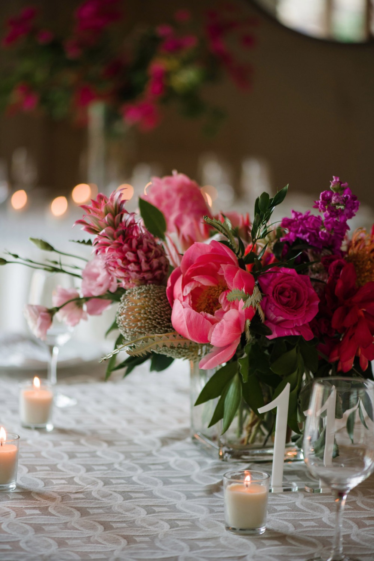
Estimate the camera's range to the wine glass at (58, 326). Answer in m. About 1.34 m
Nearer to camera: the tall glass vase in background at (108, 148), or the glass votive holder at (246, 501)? The glass votive holder
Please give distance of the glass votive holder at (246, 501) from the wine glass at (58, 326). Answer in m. About 0.46 m
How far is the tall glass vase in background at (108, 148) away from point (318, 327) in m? About 2.18 m
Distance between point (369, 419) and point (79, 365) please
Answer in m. About 0.71 m
